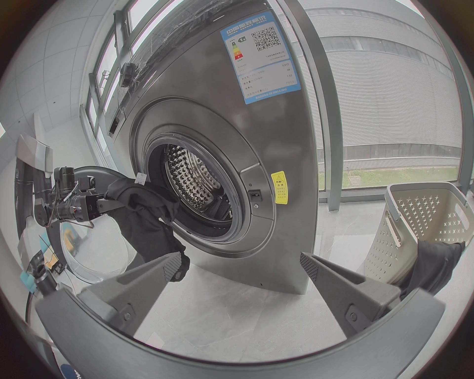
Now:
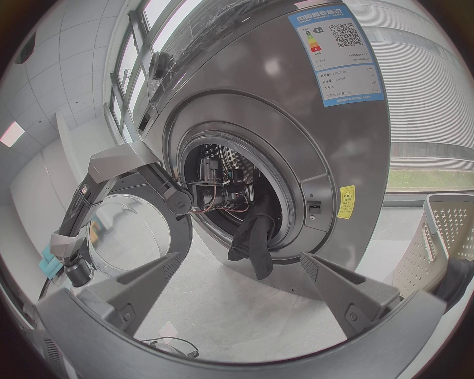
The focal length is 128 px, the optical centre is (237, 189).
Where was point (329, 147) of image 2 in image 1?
[256, 139]
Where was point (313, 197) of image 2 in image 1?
[252, 186]
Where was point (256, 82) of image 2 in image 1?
[196, 90]
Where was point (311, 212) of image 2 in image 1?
[254, 201]
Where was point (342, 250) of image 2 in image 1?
[291, 237]
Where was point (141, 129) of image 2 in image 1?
[111, 132]
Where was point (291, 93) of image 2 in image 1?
[221, 97]
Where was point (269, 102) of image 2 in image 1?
[206, 106]
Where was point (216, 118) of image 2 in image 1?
[170, 121]
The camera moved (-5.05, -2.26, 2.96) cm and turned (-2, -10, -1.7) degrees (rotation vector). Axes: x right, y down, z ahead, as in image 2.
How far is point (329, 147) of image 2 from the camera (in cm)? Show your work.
In image 1: (256, 139)
Lens distortion: too large to triangulate
Depth by eye ≈ 12.1 cm
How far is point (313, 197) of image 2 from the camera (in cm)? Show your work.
In image 1: (252, 186)
Lens distortion: too large to triangulate
Depth by eye ≈ 17.3 cm
